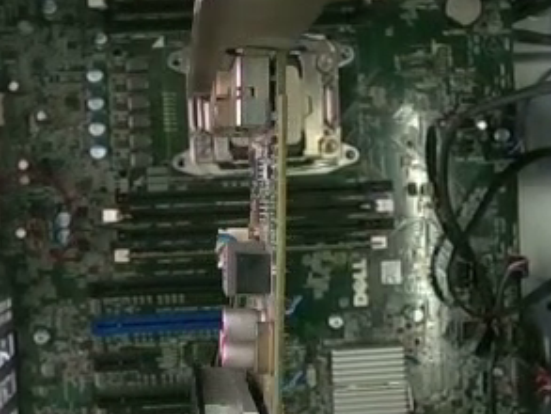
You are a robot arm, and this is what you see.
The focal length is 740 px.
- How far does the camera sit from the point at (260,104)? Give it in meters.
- about 0.141 m
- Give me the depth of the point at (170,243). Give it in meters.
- about 0.407 m
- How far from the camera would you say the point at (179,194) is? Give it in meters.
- about 0.407 m
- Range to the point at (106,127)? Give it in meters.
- about 0.402 m
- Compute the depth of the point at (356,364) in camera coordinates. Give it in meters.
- about 0.415 m
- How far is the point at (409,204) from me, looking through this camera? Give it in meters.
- about 0.425 m
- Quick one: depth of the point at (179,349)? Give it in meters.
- about 0.407 m
